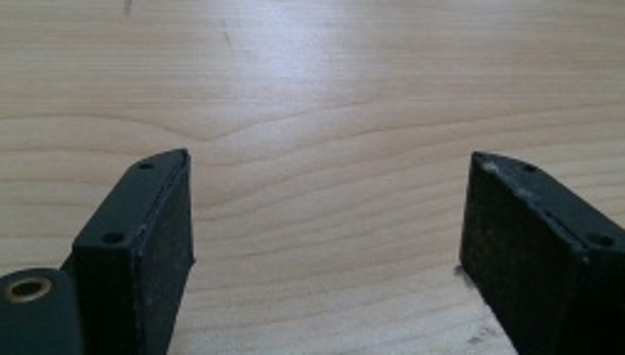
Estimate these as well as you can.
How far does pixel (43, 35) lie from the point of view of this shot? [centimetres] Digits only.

17.7

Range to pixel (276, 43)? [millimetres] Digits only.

198

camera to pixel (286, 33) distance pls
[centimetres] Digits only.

20.3

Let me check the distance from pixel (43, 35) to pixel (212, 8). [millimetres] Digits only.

62

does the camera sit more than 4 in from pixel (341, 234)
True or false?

true

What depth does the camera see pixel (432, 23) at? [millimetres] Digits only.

228

